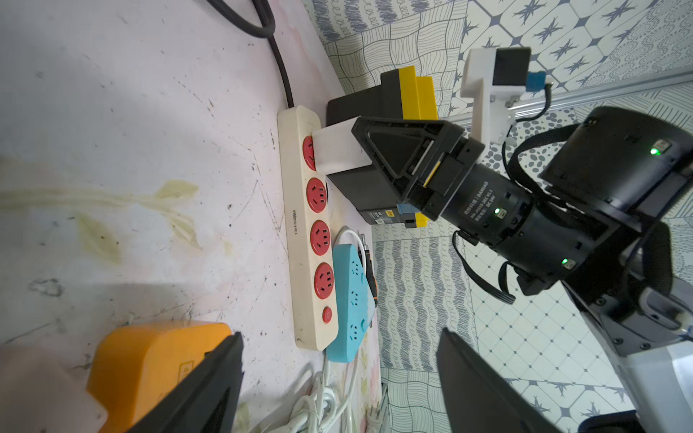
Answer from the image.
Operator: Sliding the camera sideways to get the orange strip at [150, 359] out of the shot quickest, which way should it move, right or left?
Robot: Right.
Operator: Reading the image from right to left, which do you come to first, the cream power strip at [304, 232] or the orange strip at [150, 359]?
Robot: The cream power strip.
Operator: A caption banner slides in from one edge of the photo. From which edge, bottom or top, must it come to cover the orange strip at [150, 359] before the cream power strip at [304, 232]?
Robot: Bottom.
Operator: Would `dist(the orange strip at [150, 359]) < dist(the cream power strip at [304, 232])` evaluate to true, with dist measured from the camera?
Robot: Yes.
